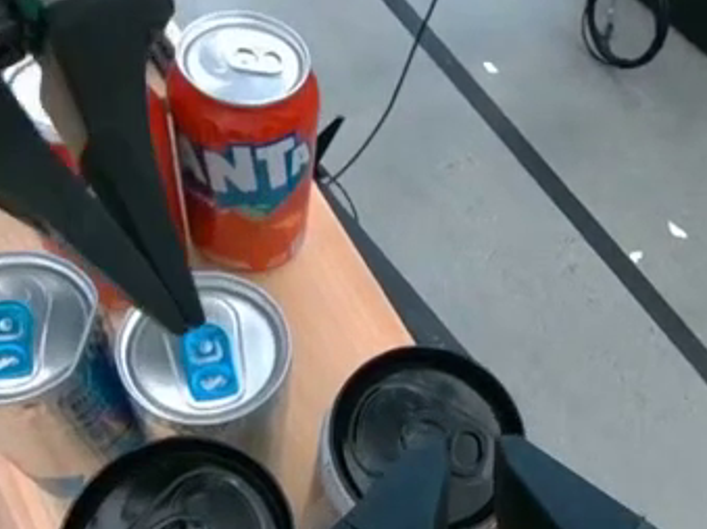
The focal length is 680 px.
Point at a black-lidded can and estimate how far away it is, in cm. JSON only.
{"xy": [178, 521], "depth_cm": 16.3}
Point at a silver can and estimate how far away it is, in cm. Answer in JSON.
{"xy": [7, 340], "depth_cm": 19.4}
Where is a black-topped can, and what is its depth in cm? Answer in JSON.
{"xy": [424, 396], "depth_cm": 19.1}
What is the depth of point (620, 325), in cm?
164.9
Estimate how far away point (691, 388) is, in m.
1.605
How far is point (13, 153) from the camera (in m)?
0.145
